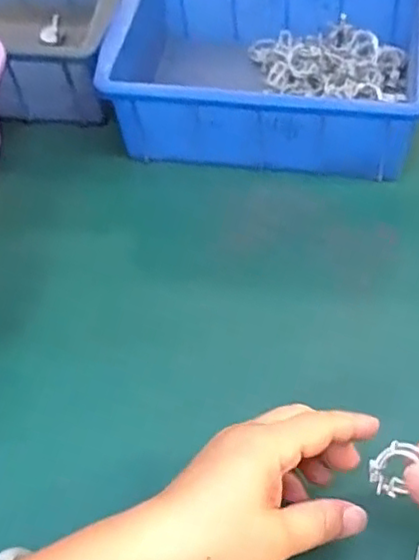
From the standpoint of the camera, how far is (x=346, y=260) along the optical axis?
45.0 cm

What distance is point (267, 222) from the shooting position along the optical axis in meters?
0.473

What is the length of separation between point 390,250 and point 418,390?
0.113 metres

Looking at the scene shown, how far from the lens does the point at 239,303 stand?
0.428m

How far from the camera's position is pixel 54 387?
40.8cm

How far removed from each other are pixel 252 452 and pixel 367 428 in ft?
0.231

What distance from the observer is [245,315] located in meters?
0.423

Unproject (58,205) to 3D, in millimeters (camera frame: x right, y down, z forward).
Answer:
(-111, -52, 499)

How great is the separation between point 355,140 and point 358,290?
119mm

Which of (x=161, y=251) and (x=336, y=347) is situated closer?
(x=336, y=347)

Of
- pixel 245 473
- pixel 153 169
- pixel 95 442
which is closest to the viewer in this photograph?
pixel 245 473

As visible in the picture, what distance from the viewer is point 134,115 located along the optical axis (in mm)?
495

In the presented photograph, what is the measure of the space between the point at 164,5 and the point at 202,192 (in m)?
0.205

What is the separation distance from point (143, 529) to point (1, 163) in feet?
1.199

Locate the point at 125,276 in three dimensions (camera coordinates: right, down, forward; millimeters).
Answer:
(-57, 0, 446)

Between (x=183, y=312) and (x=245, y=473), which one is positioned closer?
(x=245, y=473)

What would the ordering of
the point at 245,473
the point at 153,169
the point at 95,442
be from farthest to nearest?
the point at 153,169 → the point at 95,442 → the point at 245,473

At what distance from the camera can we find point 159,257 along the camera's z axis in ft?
1.488

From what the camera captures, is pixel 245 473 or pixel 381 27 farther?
pixel 381 27

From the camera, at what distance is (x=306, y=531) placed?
0.275 metres

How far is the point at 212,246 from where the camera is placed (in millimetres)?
459

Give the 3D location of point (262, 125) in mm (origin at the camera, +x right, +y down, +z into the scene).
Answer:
(41, -111, 484)

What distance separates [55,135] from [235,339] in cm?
25.9
